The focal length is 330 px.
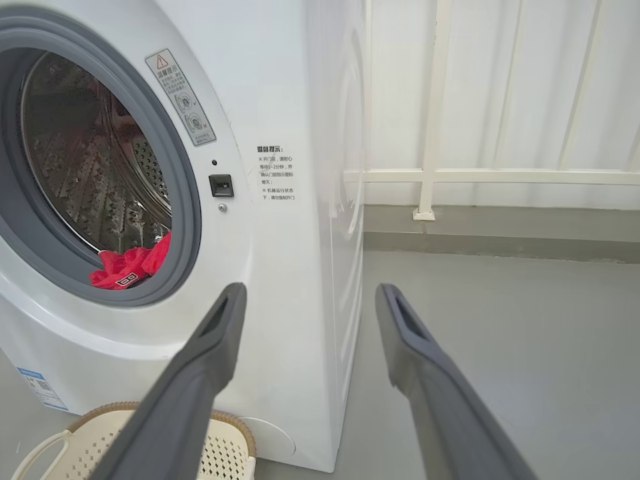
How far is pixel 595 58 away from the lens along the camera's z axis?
3.218 feet

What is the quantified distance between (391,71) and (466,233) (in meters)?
0.567

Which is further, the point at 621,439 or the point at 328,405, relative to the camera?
the point at 621,439

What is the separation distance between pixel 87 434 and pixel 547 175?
4.474ft

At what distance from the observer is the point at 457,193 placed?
1269mm

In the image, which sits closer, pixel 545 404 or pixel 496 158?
pixel 545 404

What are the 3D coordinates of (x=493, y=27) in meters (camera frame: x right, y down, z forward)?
(0.497, -0.609, 0.997)

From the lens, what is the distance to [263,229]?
30.7 cm

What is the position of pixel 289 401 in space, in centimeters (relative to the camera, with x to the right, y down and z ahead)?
(-4.1, 21.2, 41.3)

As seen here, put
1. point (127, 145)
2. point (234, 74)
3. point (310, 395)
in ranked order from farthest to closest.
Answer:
point (127, 145), point (310, 395), point (234, 74)

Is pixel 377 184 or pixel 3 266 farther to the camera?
pixel 377 184

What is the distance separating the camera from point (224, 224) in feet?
1.102

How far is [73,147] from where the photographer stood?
59.5 cm

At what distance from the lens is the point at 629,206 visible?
1.194m

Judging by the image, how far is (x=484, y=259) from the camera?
1102 millimetres

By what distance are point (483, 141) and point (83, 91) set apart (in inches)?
43.94

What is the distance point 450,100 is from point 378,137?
0.244 meters

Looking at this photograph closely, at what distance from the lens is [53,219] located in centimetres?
47.8

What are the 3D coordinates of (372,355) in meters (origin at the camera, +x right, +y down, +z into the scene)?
(0.116, 0.258, 0.724)

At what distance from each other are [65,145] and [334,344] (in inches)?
23.00

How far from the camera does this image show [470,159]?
3.808 feet

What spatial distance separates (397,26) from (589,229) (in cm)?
87.2

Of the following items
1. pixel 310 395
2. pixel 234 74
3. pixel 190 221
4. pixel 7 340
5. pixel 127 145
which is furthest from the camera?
pixel 127 145
